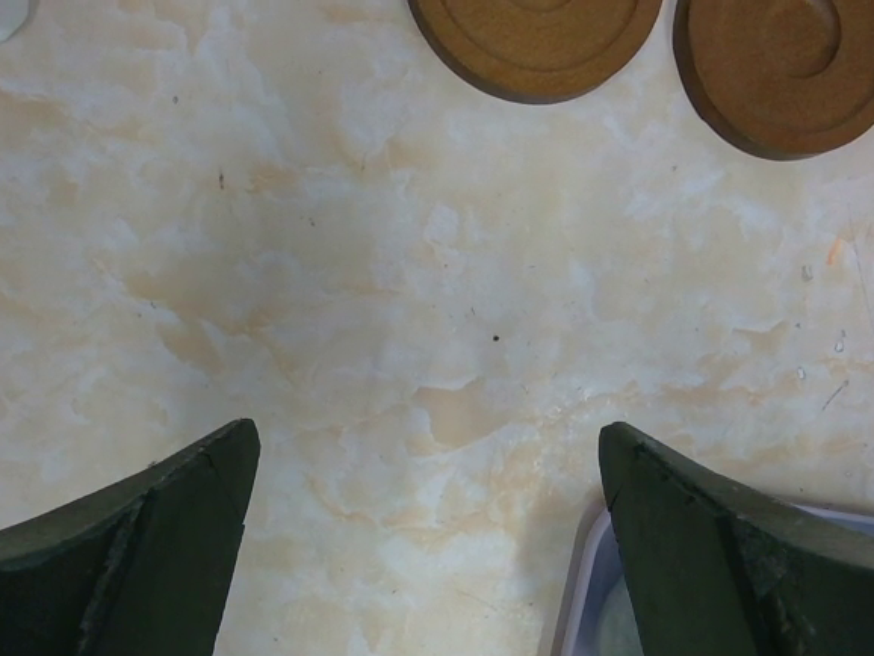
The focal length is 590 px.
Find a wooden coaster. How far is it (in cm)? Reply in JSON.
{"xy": [523, 50], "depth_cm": 23.8}
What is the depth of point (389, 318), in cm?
24.6
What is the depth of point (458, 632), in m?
0.261
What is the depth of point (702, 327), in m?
0.269
